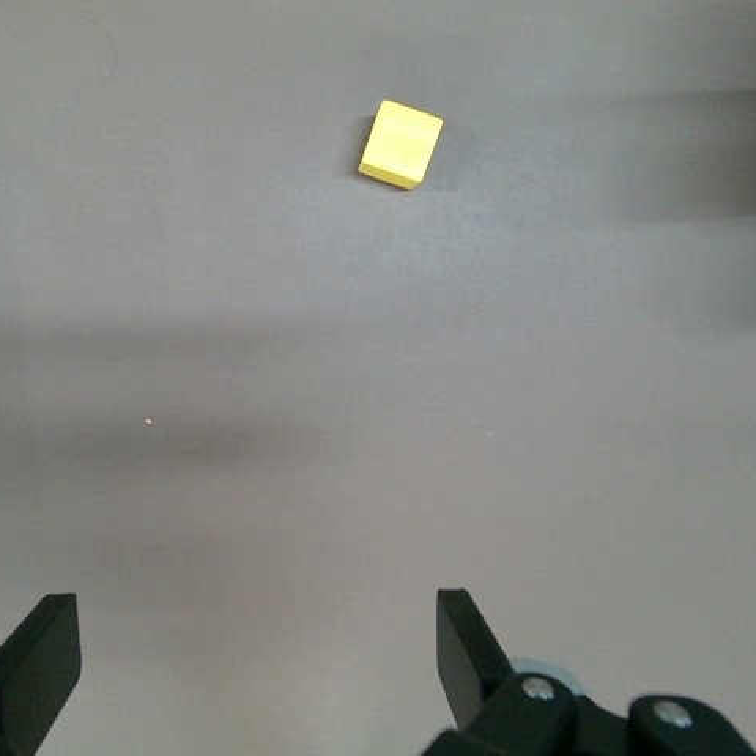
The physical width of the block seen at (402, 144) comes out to 5 centimetres.
